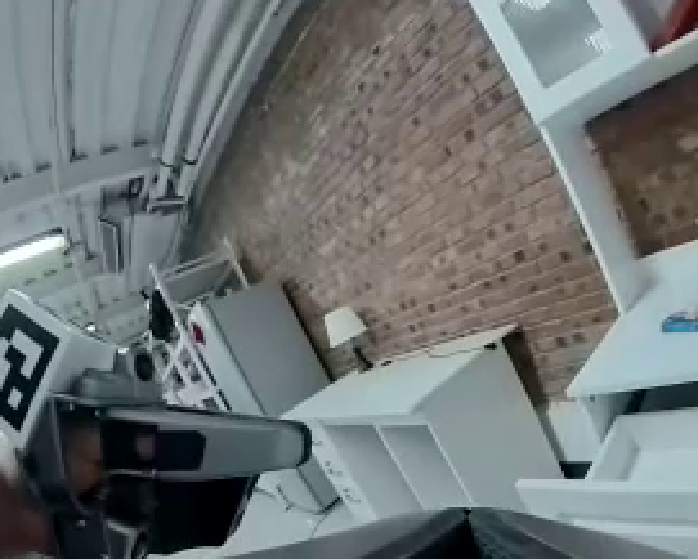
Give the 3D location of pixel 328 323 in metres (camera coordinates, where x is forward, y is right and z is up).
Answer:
(2.153, -0.115, -0.235)

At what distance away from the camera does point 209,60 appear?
2077 mm

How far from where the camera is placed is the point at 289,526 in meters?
2.388

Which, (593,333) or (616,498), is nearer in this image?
(616,498)

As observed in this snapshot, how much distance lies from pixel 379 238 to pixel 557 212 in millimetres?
914

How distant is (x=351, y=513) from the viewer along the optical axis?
6.988 ft

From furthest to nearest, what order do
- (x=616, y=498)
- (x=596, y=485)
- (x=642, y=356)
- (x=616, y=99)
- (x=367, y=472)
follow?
(x=367, y=472) → (x=616, y=99) → (x=642, y=356) → (x=596, y=485) → (x=616, y=498)

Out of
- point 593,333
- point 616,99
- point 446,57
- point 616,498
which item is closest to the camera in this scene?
point 616,498

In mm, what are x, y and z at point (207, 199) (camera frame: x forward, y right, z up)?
(3561, -1262, 704)

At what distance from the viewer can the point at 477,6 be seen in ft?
2.733

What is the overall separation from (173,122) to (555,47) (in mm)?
2272

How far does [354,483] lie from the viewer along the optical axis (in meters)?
1.741

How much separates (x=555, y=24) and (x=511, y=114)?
472 mm

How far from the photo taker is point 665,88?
76.5 cm

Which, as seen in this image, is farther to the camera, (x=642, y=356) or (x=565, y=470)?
(x=565, y=470)

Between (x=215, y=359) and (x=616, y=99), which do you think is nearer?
(x=616, y=99)

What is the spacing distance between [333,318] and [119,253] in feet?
10.049

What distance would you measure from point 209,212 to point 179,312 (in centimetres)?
108.8

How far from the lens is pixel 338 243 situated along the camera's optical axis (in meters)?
2.167

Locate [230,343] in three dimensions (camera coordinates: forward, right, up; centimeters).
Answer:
(244.6, -73.4, -38.1)

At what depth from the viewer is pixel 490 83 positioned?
119.7cm

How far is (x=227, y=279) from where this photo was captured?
3.478 m

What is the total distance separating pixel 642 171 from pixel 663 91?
0.233 m
